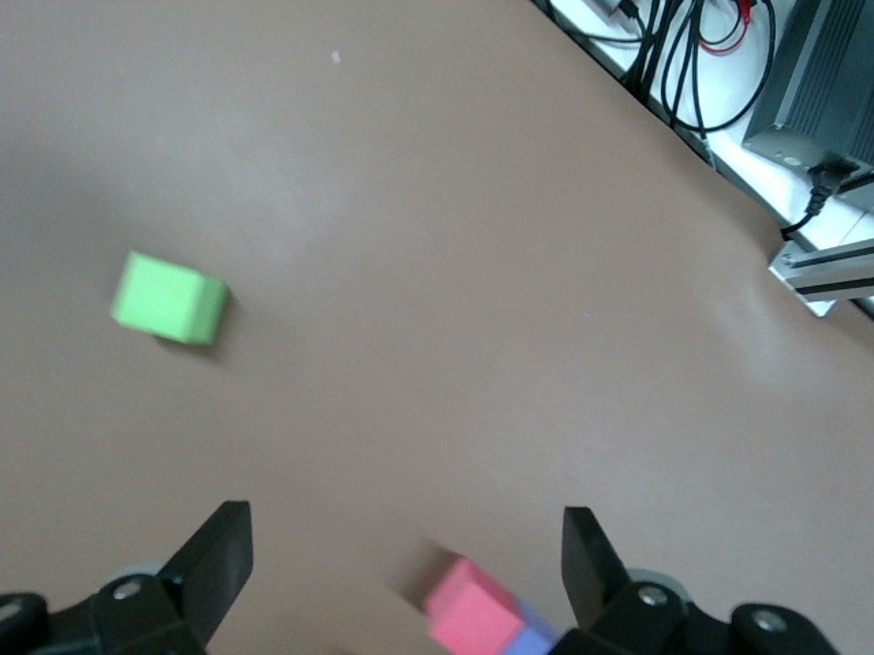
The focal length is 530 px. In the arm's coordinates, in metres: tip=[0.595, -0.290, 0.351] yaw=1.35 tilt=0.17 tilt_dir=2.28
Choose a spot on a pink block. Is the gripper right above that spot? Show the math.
Pink block: pixel (474, 620)
Going straight down, the gripper lands at: (394, 415)
Gap right in the picture ≈ 0.066 m
Gap up in the picture ≈ -0.174 m
Picture right, in the arm's axes = (cos(yaw), sin(yaw)) = (cos(1.35), sin(1.35)) = (0.219, 0.976)
Picture up, in the arm's axes = (-sin(yaw), cos(yaw)) = (-0.976, 0.219)
Move = gap right × picture right + gap up × picture up = 0.066 × (0.219, 0.976) + (-0.174) × (-0.976, 0.219) = (0.184, 0.026) m
Target = tip + move = (0.595, -0.290) + (0.184, 0.026) = (0.779, -0.264) m
Distance to move = √(0.184² + 0.026²) = 0.186 m
Lined up (within 0.02 m)? 0.186 ≥ 0.02, so no
